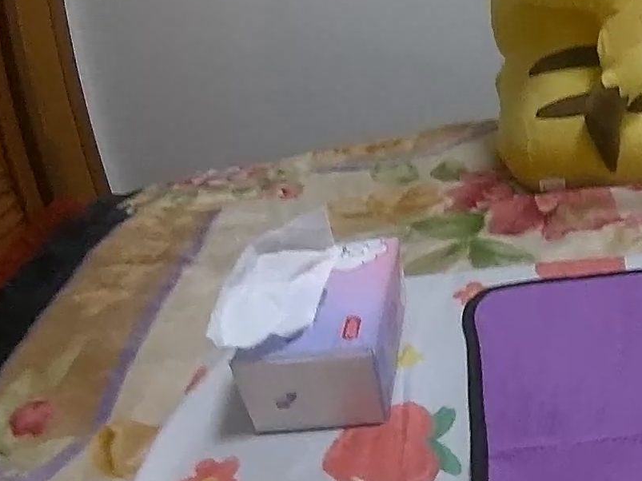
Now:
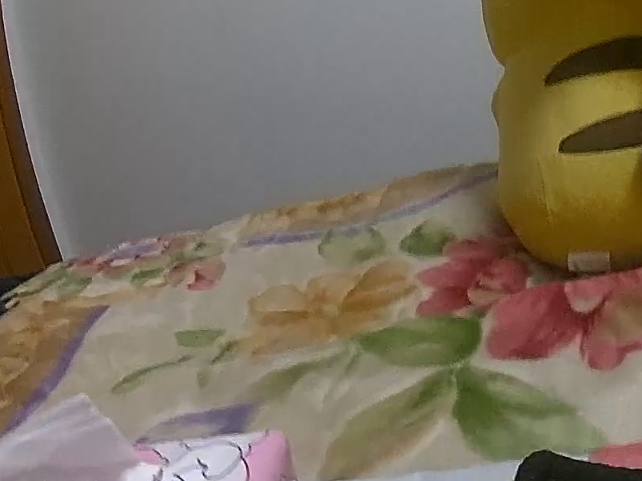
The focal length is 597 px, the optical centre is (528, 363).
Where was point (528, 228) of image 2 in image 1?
[516, 163]
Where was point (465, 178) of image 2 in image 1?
[474, 130]
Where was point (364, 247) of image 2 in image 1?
[405, 175]
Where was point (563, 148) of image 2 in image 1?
[538, 114]
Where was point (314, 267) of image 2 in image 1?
[370, 186]
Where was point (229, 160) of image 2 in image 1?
[268, 108]
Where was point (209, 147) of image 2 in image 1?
[251, 97]
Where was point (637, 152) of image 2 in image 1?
[582, 118]
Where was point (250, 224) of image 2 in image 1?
[314, 158]
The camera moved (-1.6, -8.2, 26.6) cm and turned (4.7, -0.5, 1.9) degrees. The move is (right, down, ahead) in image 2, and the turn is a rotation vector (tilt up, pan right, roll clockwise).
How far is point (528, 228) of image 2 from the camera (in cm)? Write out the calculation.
Same point in image 1: (516, 163)
Lens distortion: too large to triangulate
Depth ~ 45.4 cm
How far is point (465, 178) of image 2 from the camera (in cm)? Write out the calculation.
Same point in image 1: (474, 130)
Lens distortion: too large to triangulate
Depth ~ 64.2 cm
